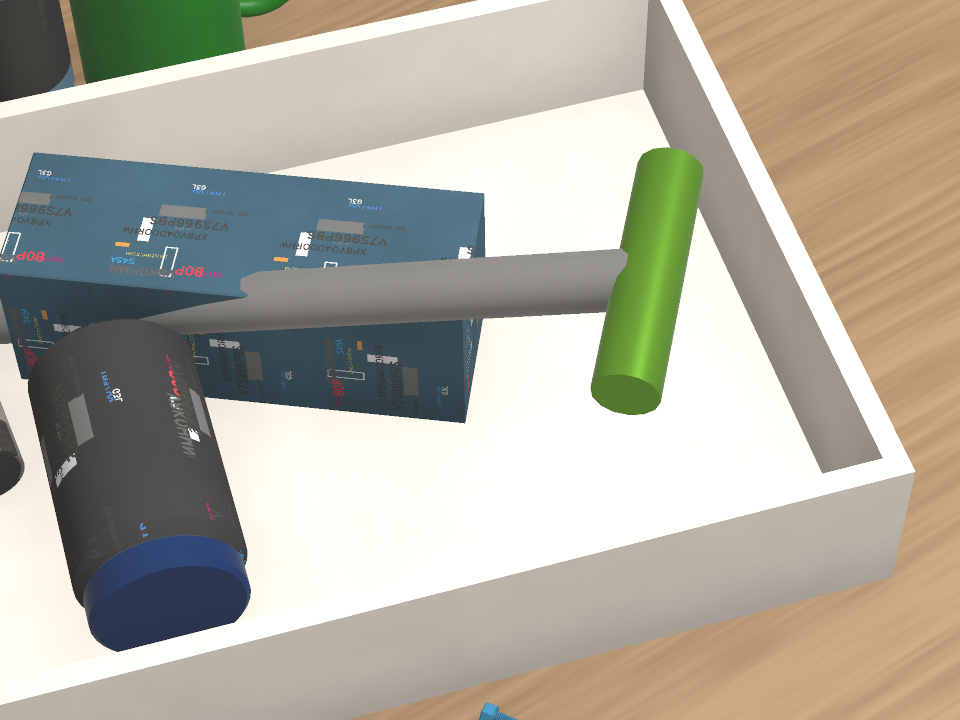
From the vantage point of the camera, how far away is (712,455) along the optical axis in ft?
3.42

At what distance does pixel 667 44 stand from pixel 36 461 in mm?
339

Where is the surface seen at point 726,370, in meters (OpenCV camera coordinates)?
(0.108, 0.005, 1.070)

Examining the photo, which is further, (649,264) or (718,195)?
(718,195)

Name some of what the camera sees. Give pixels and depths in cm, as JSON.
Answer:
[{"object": "jar", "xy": [138, 484], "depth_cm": 95.1}, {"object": "box", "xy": [222, 236], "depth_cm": 102.3}]

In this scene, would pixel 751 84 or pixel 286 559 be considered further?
pixel 751 84

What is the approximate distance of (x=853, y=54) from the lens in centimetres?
119.1

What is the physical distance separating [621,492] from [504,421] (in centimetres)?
6.2

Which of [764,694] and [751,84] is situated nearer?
[764,694]

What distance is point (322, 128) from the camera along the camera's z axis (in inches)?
44.56

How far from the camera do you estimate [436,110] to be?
45.06 inches

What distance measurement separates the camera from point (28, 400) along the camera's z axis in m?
1.06

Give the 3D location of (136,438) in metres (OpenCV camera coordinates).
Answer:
(-0.135, 0.031, 0.964)

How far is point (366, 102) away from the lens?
1127 millimetres

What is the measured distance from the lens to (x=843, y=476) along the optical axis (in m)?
0.95

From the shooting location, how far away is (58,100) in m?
1.07

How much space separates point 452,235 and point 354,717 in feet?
0.67

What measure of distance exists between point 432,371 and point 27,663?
0.670 ft
